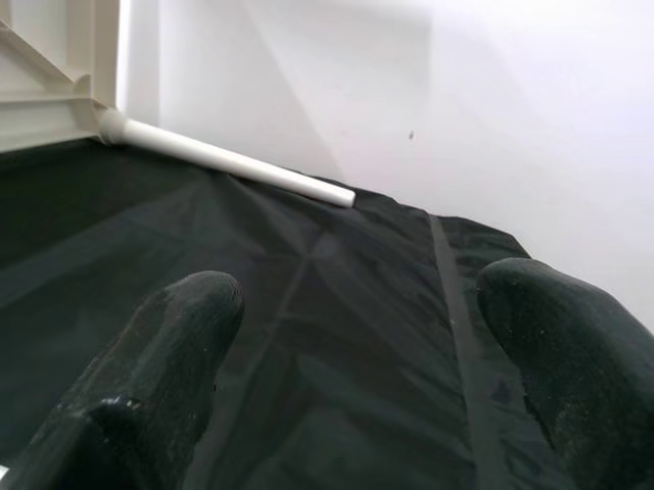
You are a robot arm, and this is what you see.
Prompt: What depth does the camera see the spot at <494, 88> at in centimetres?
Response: 55.7 cm.

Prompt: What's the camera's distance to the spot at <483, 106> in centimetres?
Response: 56.7 cm.

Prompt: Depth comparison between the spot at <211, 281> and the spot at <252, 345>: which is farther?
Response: The spot at <252, 345>.

